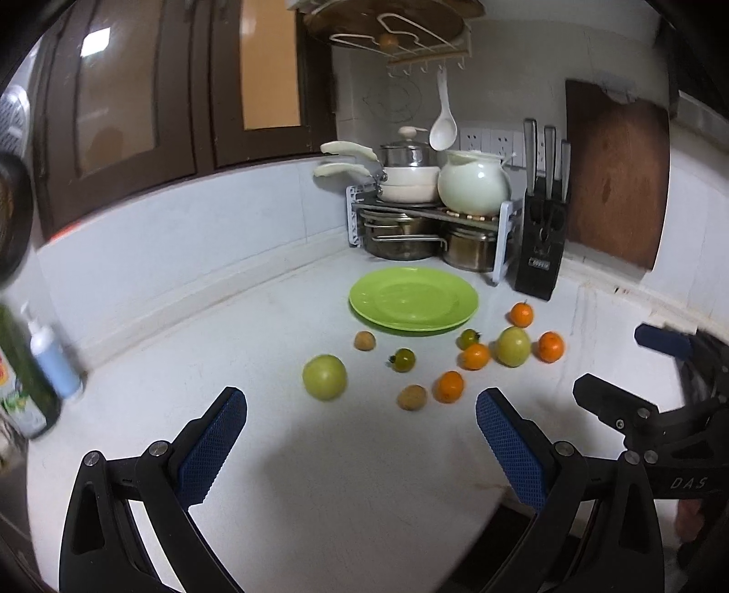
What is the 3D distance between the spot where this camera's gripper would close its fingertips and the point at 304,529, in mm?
162

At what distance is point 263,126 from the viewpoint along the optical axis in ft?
1.758

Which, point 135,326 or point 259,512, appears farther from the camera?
point 135,326

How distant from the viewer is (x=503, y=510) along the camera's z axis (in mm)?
188

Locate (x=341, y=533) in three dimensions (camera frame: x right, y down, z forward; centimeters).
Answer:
(-1.6, 18.1, 17.5)

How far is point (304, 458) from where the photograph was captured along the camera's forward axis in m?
0.242

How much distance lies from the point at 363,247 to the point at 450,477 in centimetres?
64.0

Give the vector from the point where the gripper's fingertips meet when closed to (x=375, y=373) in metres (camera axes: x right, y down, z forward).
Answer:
(0.018, 0.044, 0.212)

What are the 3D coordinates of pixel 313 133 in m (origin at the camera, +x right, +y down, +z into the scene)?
(-0.125, -0.464, 0.627)

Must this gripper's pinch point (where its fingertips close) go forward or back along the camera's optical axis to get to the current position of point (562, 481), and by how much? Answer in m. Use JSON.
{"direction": "back", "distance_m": 0.081}

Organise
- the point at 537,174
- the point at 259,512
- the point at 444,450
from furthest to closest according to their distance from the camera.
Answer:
1. the point at 537,174
2. the point at 444,450
3. the point at 259,512

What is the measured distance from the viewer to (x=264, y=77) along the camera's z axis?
1.558 ft

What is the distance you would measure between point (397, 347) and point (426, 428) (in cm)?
13.8

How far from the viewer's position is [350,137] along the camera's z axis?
662mm

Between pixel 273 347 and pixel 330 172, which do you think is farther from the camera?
pixel 330 172

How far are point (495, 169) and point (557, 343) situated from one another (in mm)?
336

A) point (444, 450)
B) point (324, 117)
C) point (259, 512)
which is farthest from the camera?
point (324, 117)

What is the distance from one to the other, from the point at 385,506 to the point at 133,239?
0.543 m

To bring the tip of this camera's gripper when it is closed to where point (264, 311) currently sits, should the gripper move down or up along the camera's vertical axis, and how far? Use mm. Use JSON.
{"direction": "up", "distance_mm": 32}

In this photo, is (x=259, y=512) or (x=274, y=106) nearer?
(x=259, y=512)

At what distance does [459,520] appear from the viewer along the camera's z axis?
0.175 metres

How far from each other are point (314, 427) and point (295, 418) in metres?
0.025

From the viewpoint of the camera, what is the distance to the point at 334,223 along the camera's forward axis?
0.709 meters

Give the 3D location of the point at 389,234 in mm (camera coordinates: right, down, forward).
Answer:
(63, -171, 620)

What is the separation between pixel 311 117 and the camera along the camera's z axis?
60.2 centimetres

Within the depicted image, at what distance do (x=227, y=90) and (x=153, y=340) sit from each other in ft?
1.790

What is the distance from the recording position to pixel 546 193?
1.226ft
